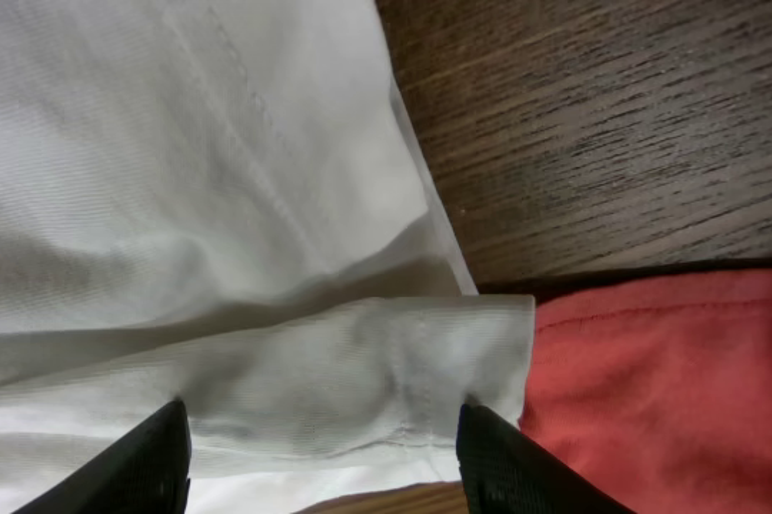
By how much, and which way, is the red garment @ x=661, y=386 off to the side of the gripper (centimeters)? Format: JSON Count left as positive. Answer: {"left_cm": -9.0}
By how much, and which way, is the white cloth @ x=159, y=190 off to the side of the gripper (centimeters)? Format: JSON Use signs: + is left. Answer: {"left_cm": 3.1}
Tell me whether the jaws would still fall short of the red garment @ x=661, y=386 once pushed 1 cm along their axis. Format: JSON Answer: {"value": true}
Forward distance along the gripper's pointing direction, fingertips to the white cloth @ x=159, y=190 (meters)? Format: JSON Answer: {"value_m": 0.007}
